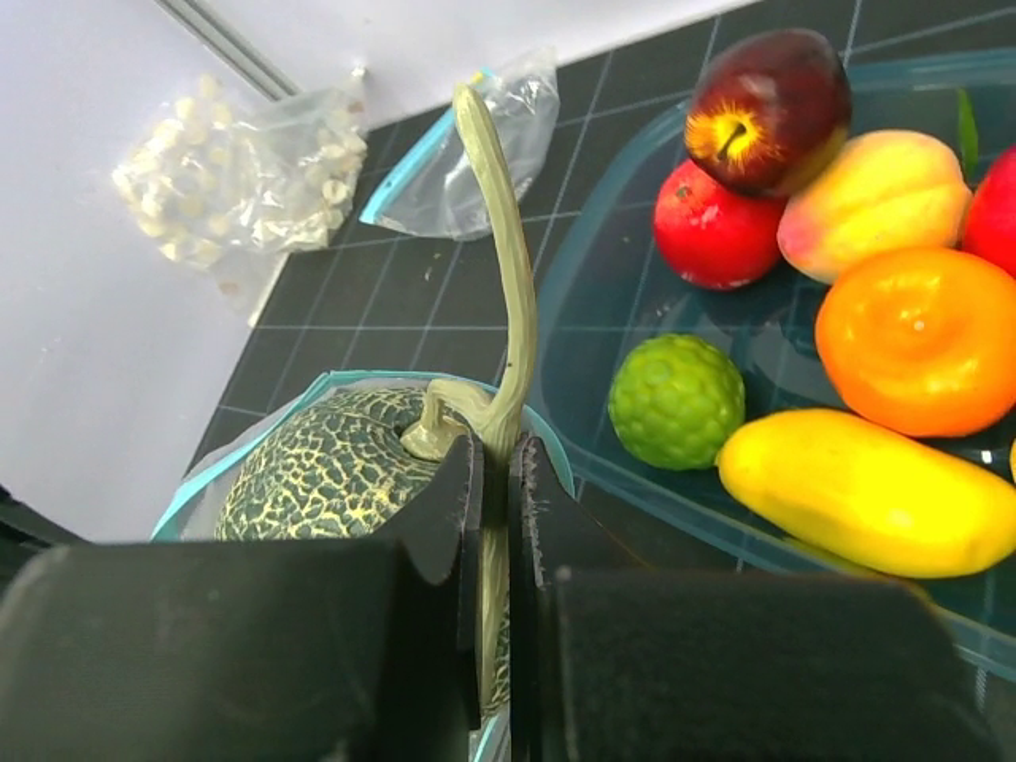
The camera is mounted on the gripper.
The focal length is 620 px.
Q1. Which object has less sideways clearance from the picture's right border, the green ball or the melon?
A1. the green ball

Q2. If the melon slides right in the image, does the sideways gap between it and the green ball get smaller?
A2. yes

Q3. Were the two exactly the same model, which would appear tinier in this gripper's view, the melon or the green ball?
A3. the green ball

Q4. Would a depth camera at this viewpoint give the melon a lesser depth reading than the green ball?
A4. yes

